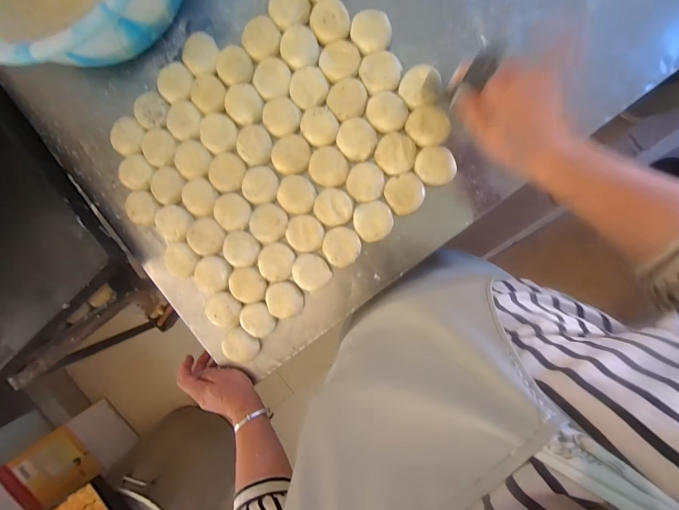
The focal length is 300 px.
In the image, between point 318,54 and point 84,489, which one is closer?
point 318,54

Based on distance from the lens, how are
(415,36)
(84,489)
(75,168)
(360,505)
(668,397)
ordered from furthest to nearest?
1. (84,489)
2. (75,168)
3. (415,36)
4. (360,505)
5. (668,397)

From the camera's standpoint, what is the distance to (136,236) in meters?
0.517

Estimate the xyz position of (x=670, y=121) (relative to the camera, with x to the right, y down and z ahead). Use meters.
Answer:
(1.177, -0.474, 1.077)

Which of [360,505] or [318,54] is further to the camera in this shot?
[318,54]

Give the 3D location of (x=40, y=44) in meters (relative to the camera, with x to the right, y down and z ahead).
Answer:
(-0.366, -0.257, 0.370)

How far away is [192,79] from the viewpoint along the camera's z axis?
0.465 m

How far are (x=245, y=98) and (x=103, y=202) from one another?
0.304 m

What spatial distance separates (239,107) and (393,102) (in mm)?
229

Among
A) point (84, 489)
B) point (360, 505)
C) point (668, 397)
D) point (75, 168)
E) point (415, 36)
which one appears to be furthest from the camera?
point (84, 489)

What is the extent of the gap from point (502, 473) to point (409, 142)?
396 mm

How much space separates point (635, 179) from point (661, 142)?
1.249 metres

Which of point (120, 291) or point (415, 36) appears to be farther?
point (120, 291)

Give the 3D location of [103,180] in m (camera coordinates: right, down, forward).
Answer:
(-0.403, -0.127, 0.517)

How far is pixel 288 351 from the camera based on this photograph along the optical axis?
51.3cm

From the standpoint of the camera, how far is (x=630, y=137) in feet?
3.737

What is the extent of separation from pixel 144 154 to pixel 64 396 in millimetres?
875

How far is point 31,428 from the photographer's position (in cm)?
85.5

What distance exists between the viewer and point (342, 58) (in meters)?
0.444

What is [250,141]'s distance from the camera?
465mm

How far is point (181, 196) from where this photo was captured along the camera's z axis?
19.26 inches

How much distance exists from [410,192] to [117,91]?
506mm

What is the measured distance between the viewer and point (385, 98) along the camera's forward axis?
1.434 ft
